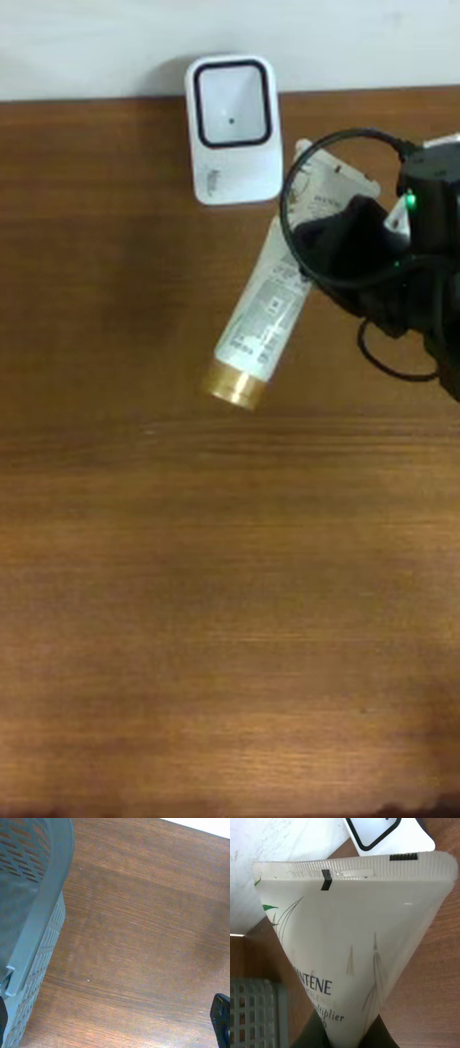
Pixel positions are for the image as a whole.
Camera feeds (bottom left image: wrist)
Question: Does the end effector have to travel left to line up with the grey basket at (43, 907)?
Answer: Yes

Question: how far ahead of the gripper tips is the grey basket at (43, 907) along its axis
Answer in mm. Tell me briefly.
Answer: Looks like 79 millimeters.

Question: Work out whether, in its camera frame, the gripper shifts up or down to point straight at the grey basket at (43, 907). Answer in a sentence.
Answer: Shift up.

